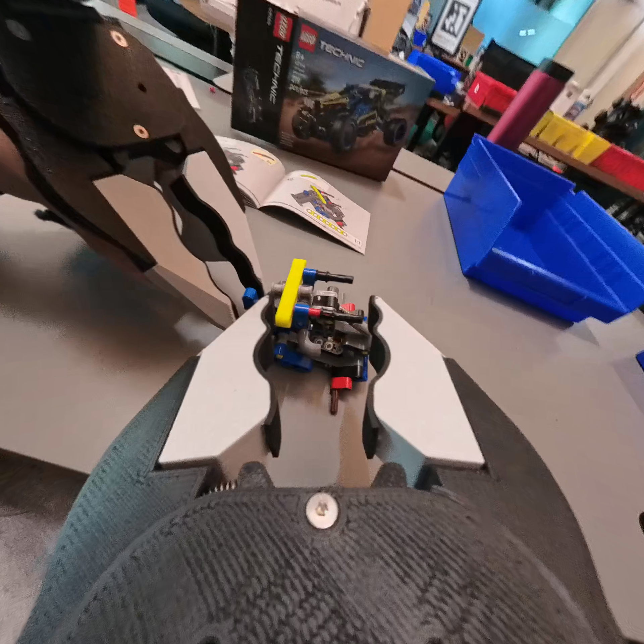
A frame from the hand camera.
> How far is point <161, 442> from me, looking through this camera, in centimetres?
The depth is 6.5cm.
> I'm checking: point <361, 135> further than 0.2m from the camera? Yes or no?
yes
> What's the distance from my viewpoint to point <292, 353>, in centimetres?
17.8cm from the camera.
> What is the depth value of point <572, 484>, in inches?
That's 8.5in.
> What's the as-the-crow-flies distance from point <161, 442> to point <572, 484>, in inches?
Approximately 11.8in.
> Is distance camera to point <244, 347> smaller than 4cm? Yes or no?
no
